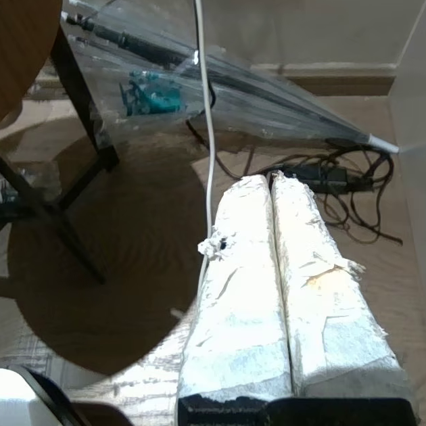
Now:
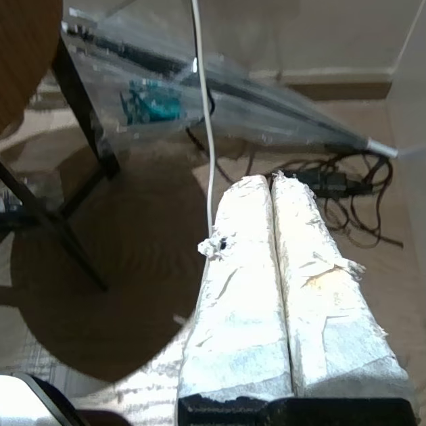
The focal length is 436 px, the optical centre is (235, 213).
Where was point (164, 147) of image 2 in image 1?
[164, 139]
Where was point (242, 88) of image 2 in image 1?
[243, 82]
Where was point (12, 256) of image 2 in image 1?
[9, 247]
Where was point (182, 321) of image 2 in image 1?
[180, 315]
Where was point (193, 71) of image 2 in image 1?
[194, 63]
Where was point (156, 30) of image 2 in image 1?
[157, 20]
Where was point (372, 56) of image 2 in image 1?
[375, 51]
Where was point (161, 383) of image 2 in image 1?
[158, 376]
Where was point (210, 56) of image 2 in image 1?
[211, 48]
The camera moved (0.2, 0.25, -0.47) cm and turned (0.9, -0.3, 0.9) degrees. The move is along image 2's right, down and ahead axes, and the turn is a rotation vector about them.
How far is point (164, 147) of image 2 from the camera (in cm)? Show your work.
Match in image 1: (164, 139)
Lens distortion: small
Corrected for the turn = (164, 139) rotated by (-0.9, 0.3, -0.9) degrees = (165, 147)
Disparity in x = 165 - 164 = 1 px, too small to triangulate
Estimated depth ≈ 84.5 cm
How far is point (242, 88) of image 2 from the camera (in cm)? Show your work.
Match in image 1: (243, 82)
Lens distortion: small
Corrected for the turn = (243, 82) rotated by (-0.9, 0.3, -0.9) degrees = (243, 89)
Disparity in x = 243 - 242 = 1 px, too small to triangulate
Estimated depth ≈ 74.3 cm
